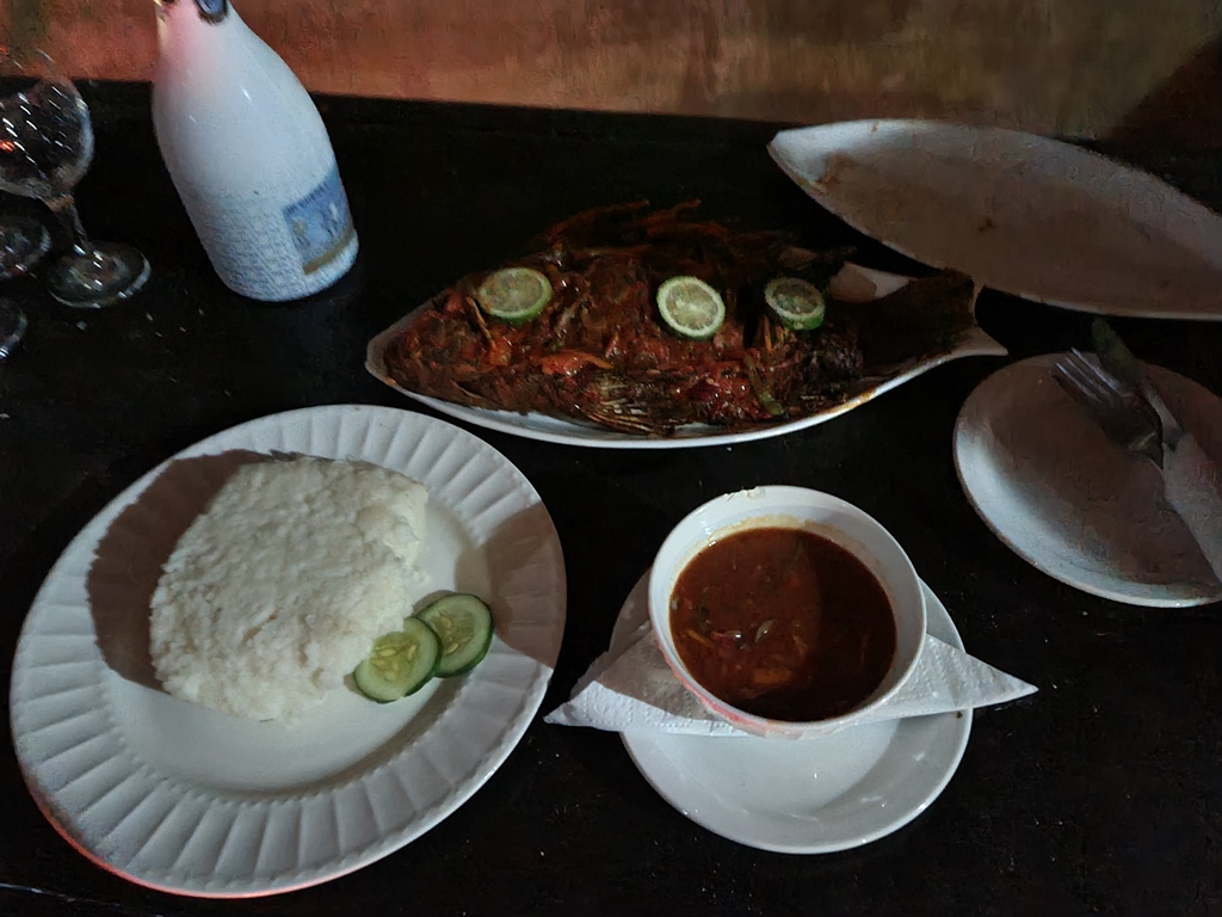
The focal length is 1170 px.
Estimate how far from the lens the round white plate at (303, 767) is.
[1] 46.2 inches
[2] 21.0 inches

2

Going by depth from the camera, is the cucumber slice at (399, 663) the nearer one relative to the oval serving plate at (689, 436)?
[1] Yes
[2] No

1

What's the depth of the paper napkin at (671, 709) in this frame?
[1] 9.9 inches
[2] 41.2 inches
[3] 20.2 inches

3

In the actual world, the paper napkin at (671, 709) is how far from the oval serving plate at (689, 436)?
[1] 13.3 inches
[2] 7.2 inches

2

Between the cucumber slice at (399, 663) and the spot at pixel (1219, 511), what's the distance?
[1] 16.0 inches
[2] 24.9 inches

1

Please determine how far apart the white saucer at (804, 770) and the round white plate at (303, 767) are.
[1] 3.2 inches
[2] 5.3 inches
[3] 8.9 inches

3

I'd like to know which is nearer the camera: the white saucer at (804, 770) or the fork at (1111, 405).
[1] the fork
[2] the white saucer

2

